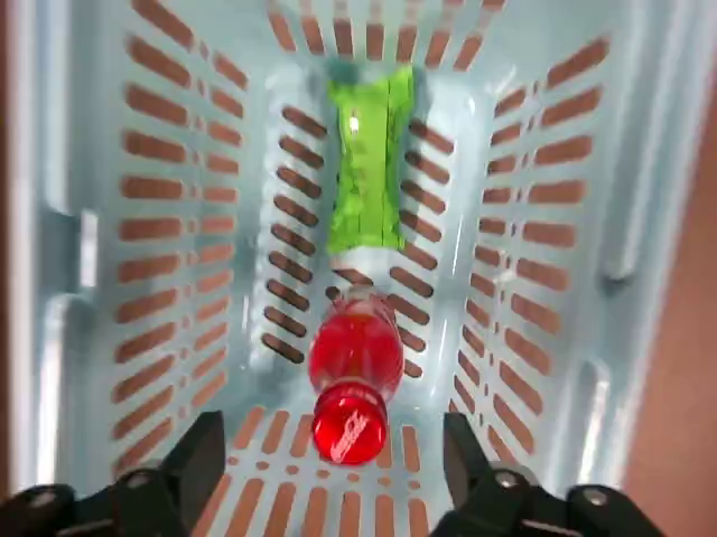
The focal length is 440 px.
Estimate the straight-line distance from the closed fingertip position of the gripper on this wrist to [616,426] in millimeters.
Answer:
104

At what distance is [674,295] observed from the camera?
331 mm

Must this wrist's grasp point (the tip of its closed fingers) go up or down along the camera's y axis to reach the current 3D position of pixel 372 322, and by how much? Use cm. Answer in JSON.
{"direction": "up", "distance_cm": 2.8}

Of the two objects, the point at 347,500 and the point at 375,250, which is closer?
the point at 347,500

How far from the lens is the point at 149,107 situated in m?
0.196

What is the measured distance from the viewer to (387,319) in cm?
24.7

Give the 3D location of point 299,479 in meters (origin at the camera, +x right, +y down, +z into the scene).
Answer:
(-0.037, 0.128, 0.265)

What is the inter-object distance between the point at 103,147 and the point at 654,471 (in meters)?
0.443

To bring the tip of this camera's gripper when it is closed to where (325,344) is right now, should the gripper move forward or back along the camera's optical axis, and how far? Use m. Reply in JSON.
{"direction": "forward", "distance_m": 0.054}

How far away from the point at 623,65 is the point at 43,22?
207mm

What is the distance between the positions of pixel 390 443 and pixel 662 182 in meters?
0.237

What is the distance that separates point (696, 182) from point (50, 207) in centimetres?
39.9

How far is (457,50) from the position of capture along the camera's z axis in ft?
0.865

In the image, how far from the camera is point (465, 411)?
11.53 inches

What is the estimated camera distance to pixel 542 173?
8.60 inches

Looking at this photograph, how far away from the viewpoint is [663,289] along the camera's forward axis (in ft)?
0.504

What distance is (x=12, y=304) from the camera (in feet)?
0.542

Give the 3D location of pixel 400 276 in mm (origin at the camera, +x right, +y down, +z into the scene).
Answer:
(31, 5, 336)

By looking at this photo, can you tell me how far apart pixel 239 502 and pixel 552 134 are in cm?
25.6

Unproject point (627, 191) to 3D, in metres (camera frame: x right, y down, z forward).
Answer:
(0.099, -0.029, 0.159)

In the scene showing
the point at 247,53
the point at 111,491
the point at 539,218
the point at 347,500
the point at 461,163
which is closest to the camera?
the point at 111,491

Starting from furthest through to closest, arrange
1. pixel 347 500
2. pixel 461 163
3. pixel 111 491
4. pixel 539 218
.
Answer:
pixel 461 163, pixel 347 500, pixel 539 218, pixel 111 491

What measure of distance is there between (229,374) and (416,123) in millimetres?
236

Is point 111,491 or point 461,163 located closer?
point 111,491

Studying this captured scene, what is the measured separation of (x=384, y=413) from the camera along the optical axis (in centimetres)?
16.2

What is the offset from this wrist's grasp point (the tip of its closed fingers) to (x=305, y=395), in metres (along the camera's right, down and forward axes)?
(-0.035, 0.046, 0.191)

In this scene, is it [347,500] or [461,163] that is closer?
[347,500]
